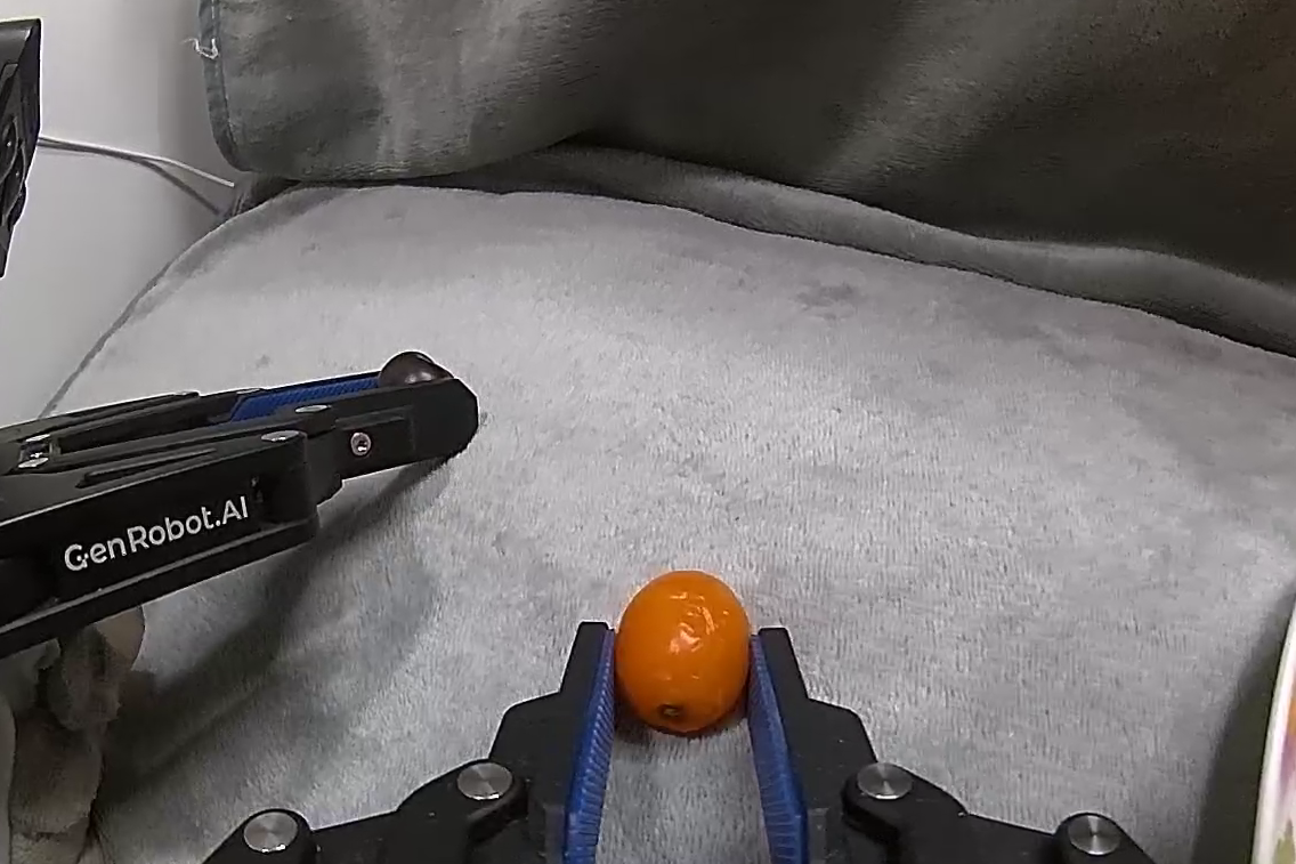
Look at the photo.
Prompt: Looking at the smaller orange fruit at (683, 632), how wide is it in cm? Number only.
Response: 2.2

